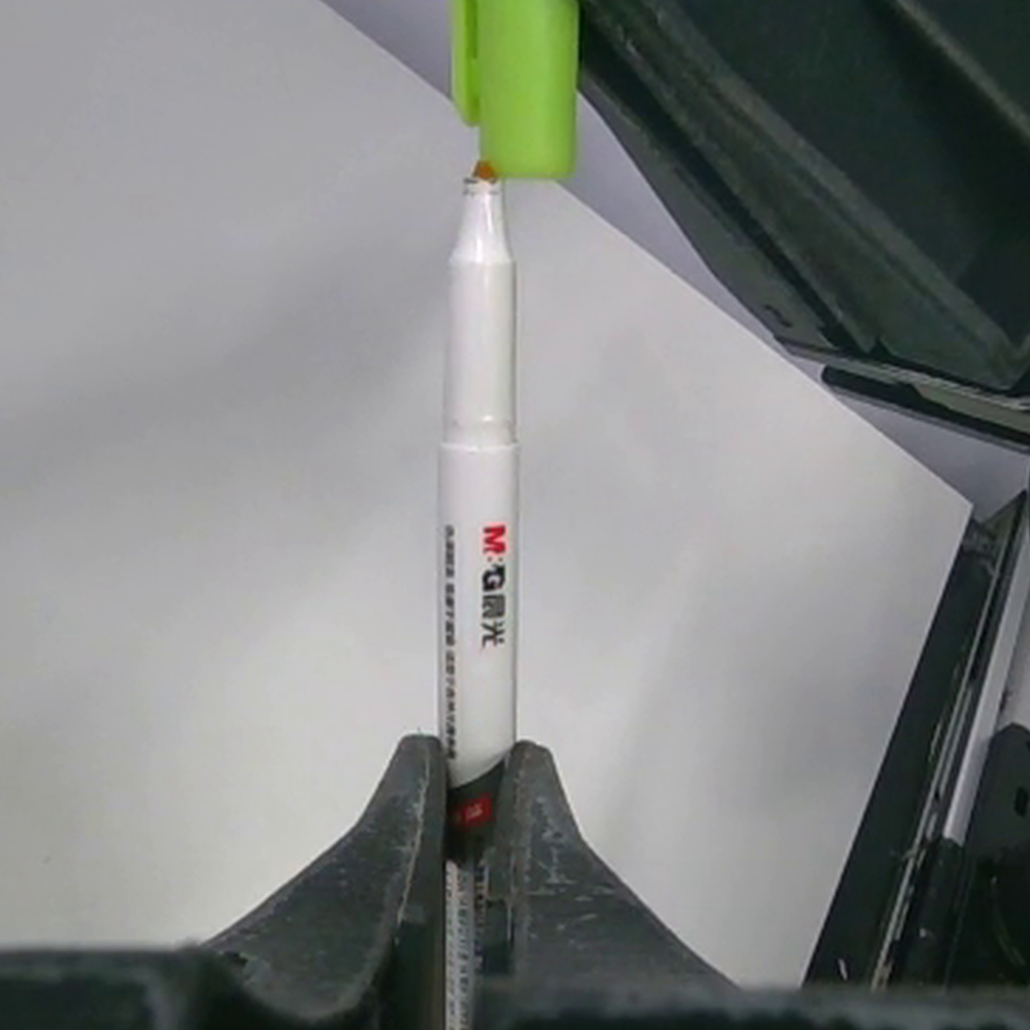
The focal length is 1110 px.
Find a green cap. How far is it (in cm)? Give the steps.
Pixel: (515, 15)
Edge pixels: (452, 67), (577, 67)
Size in the image = 577 - 452 = 125 px
Actual size ≈ 1.4 cm
Distance = focal length * actual size / size in the image = 1110 * 1.4 / 125 = 12.4 cm
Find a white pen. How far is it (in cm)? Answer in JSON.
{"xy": [475, 472], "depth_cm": 12.8}
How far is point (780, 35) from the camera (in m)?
0.12
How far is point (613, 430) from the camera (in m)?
0.51
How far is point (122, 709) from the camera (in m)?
0.33
